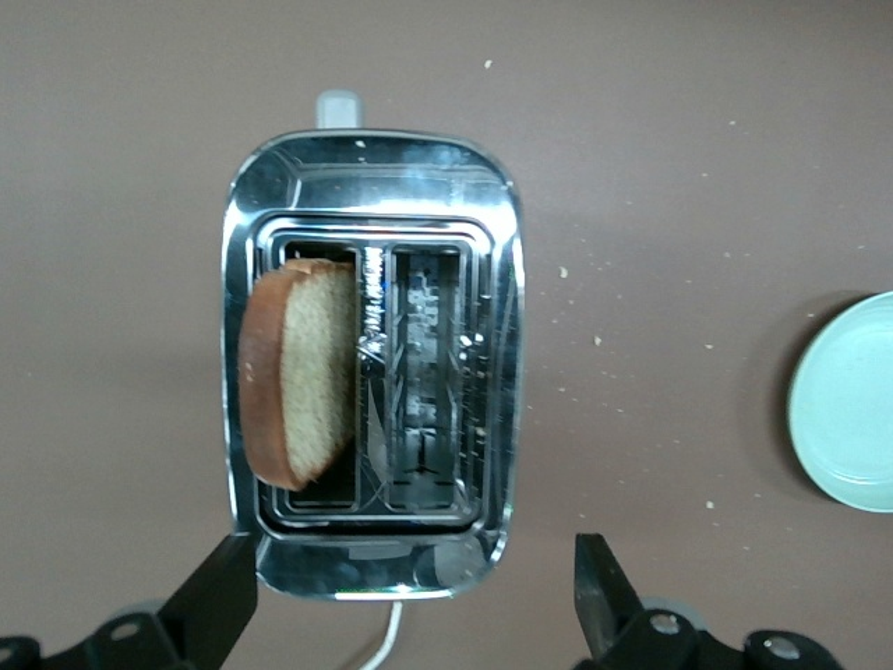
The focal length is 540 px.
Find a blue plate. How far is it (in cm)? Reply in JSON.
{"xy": [842, 390], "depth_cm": 47.7}
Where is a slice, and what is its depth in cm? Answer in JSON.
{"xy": [299, 324], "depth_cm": 24.3}
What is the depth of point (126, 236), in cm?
43.4
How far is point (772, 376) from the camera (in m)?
0.479
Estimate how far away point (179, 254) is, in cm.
43.8
